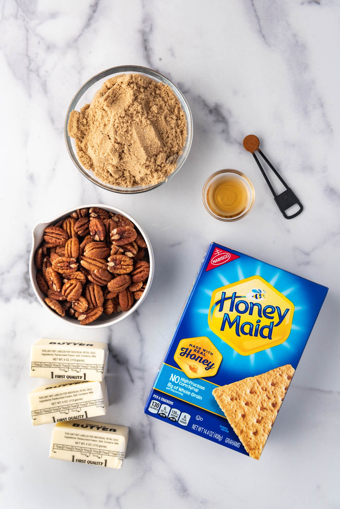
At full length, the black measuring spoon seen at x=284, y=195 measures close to 113 millimetres.
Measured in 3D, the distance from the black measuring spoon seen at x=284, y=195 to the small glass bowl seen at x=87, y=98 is 256 millimetres.
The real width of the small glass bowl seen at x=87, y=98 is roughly 144 millimetres.
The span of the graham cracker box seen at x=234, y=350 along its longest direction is 193 millimetres.
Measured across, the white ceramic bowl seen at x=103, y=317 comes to 134 millimetres.
